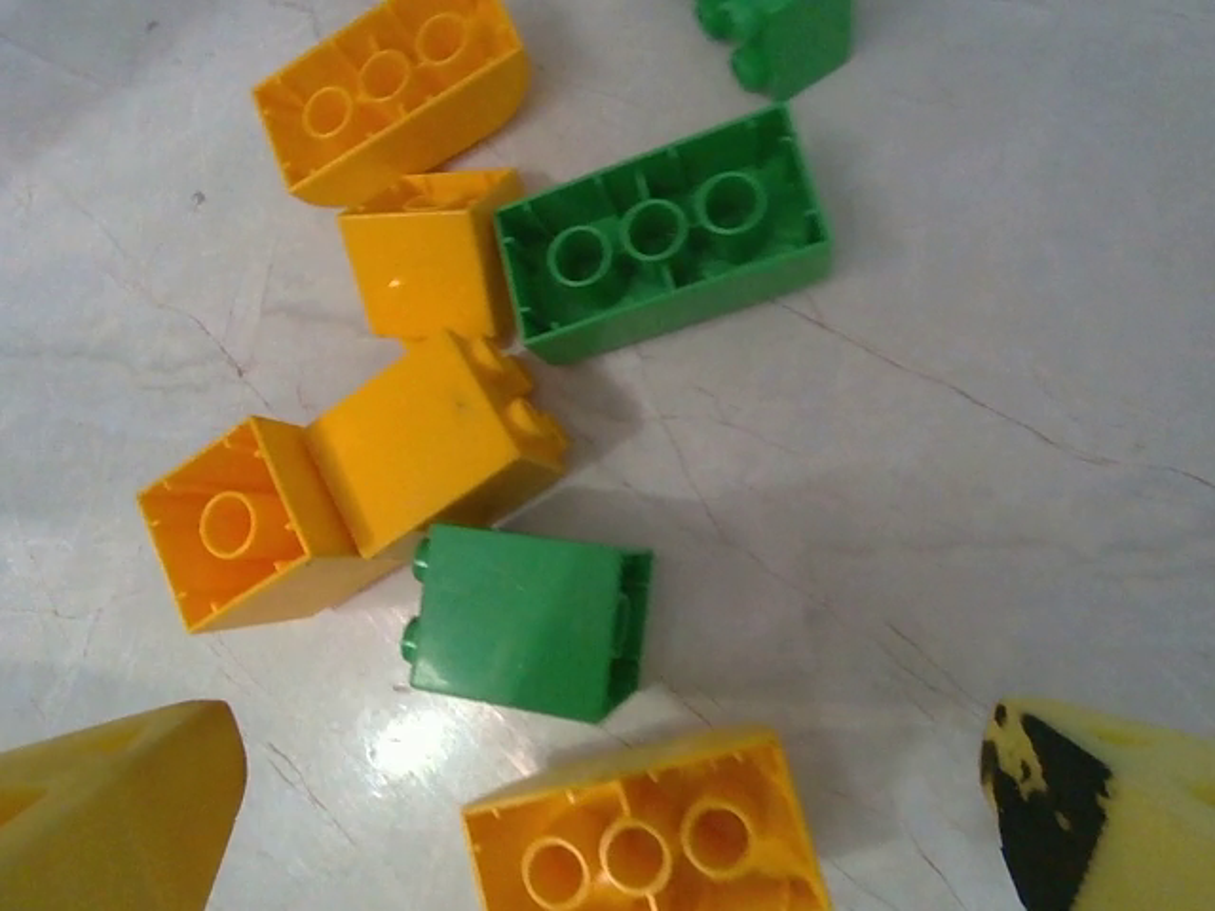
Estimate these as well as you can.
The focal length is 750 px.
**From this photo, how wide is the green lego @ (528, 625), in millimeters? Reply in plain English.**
The estimated width of the green lego @ (528, 625) is 31 millimetres.

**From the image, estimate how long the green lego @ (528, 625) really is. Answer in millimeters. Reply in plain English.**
The estimated length of the green lego @ (528, 625) is 46 millimetres.

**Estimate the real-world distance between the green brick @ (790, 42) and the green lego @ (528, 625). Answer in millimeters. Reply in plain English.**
The Euclidean distance from the green brick @ (790, 42) to the green lego @ (528, 625) measures 127 millimetres.

